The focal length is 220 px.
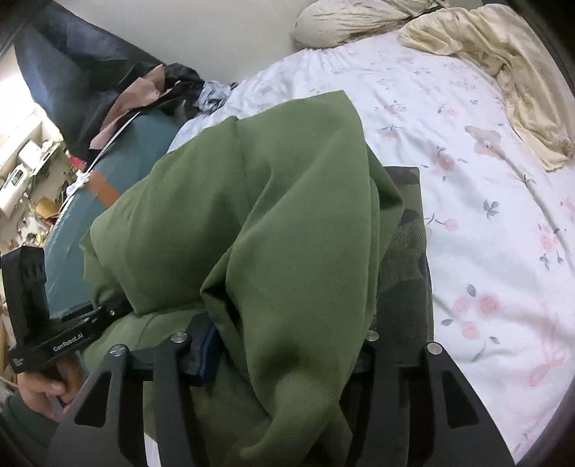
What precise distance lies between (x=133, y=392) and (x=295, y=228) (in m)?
0.084

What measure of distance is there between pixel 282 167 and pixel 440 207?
5.70 inches

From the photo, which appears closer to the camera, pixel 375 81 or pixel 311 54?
pixel 375 81

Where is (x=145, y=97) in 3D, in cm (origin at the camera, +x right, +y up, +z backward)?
(-45.1, 47.9, -53.1)

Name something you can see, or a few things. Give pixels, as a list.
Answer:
- pants (258, 223)
- dark camouflage garment (406, 258)
- pillow (344, 21)

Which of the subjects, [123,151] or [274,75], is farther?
[274,75]

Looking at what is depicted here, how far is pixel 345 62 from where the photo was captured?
0.411m

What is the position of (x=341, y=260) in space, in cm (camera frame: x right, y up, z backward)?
(1.9, -0.7, -6.6)

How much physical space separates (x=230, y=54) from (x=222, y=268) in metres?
1.094

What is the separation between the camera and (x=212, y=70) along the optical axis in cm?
79.5

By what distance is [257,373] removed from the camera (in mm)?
65

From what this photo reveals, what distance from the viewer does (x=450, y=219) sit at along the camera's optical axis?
137 mm

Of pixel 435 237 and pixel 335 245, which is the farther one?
pixel 435 237

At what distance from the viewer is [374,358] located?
6.1cm

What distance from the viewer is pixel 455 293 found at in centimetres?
11.1

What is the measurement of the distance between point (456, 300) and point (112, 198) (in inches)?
26.28

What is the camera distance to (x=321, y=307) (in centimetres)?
6.3

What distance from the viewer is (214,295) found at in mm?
87
